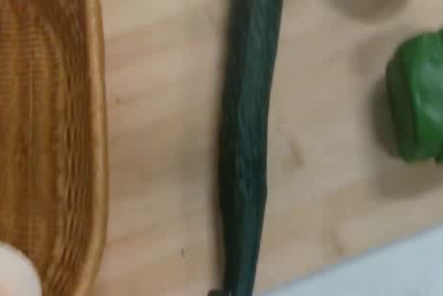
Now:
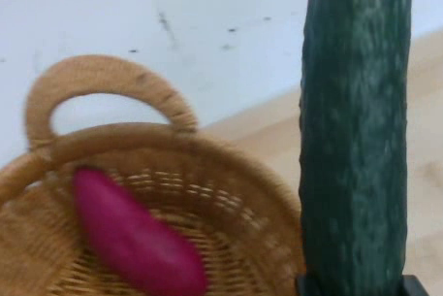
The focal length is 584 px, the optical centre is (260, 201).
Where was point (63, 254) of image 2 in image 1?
out of view
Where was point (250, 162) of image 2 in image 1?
out of view
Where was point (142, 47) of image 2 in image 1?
out of view
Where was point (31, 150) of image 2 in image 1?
out of view
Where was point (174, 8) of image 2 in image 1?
out of view
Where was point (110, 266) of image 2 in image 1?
out of view
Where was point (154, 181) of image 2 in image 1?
out of view
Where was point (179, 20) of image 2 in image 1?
out of view
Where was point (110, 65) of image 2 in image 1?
out of view
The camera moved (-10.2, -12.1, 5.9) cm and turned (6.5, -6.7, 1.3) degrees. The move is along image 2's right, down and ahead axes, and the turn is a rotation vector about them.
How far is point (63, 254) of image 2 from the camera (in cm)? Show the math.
Match in image 1: out of view, so can't triangulate
Depth by eye: about 41.6 cm
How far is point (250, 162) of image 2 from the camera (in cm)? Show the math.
Match in image 1: out of view, so can't triangulate
Depth by eye: about 35.0 cm
